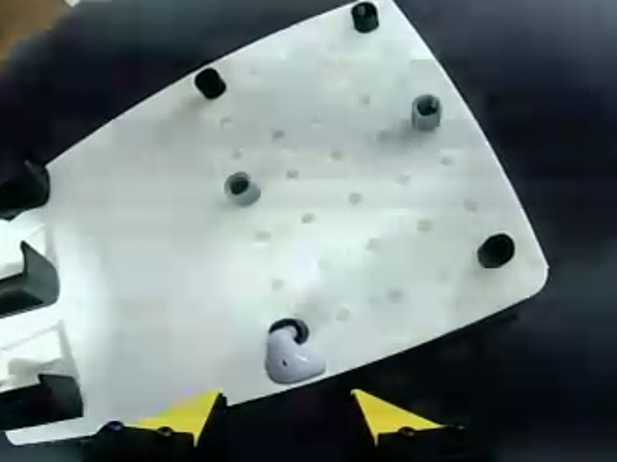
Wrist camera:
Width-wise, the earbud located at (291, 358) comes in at 0.014 m.
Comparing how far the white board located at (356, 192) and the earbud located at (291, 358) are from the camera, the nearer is the earbud.
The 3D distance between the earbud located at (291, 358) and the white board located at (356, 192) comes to 0.069 m.
